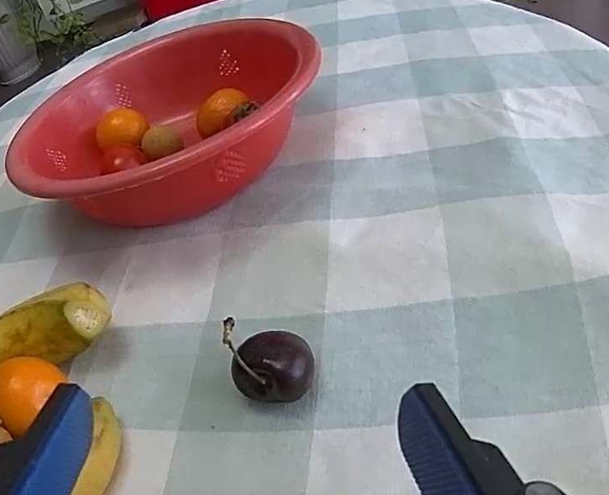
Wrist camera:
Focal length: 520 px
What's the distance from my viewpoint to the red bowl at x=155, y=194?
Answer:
~9 inches.
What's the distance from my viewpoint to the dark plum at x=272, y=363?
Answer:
~7 inches.
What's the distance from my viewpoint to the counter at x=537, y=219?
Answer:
~9 inches.
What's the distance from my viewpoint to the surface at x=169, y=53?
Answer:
~14 inches.
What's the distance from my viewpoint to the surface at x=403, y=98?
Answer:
~12 inches.
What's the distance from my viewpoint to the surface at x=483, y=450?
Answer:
~3 inches.
